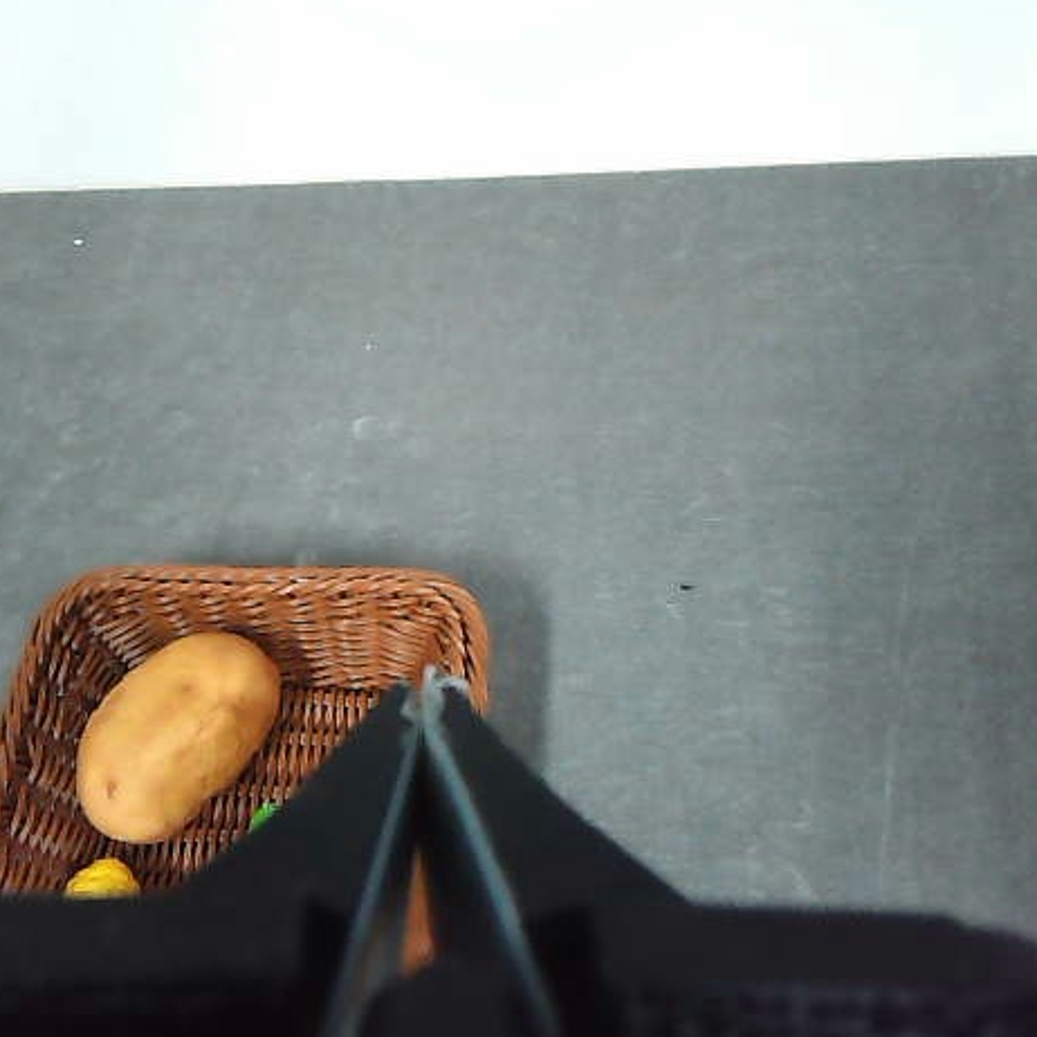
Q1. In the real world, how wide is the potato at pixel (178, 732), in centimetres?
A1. 6.1 cm

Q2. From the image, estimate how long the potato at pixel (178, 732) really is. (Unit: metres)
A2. 0.092 m

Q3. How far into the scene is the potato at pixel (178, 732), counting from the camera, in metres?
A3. 0.388 m

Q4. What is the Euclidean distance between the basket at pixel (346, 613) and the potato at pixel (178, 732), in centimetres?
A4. 8.2 cm

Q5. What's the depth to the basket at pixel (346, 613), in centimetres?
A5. 42.3 cm

